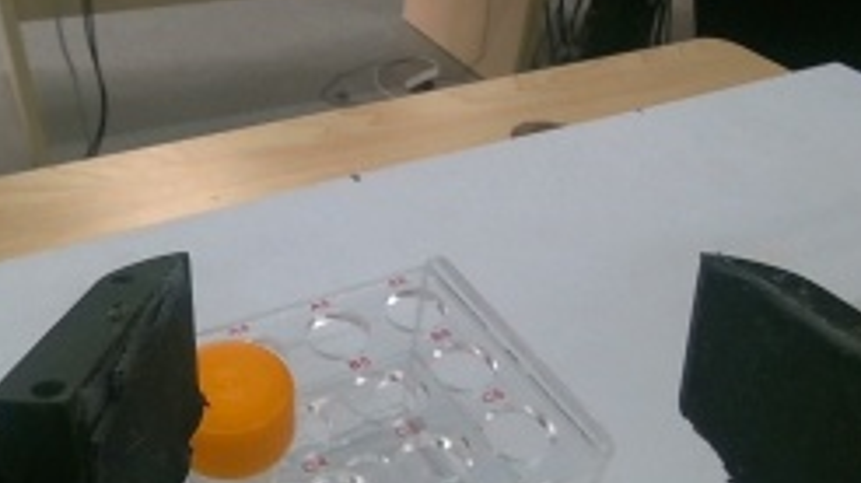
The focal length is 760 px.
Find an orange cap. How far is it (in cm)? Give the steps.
Position in the image: (243, 439)
Endpoints: (243, 341), (243, 477)
Span in pixels = 477 − 341 = 136 px
Actual span ≈ 2.2 cm
Distance = focal length × actual span / span in pixels = 760 × 2.2 / 136 = 12.3 cm
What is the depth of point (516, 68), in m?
1.849
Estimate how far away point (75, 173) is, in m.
0.411
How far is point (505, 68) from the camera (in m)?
1.891
